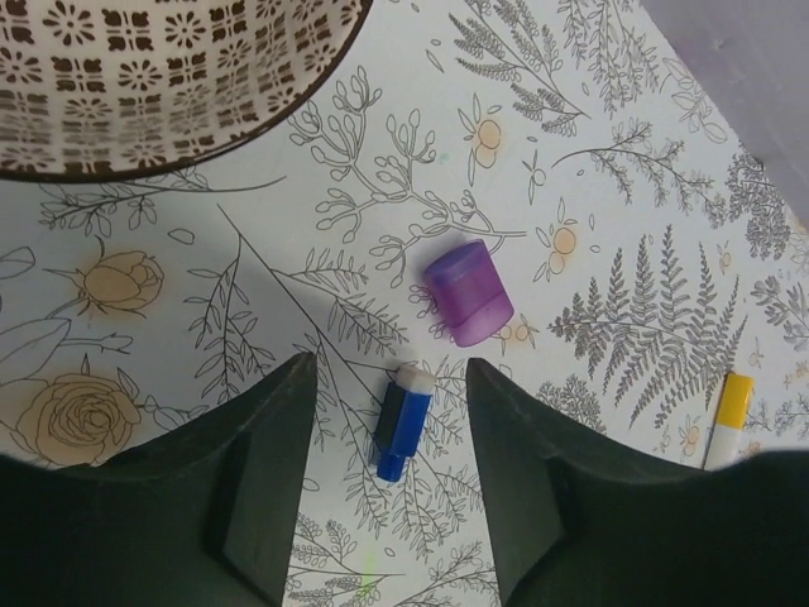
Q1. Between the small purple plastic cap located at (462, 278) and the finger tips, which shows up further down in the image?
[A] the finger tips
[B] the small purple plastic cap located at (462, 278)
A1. A

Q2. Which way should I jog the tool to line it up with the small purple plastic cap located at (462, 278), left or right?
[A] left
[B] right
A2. B

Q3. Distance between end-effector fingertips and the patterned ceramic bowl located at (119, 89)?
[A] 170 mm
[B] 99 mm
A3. B

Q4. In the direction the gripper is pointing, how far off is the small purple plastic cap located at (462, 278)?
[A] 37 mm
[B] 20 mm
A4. A

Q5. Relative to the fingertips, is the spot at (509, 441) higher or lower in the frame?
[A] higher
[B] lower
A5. B

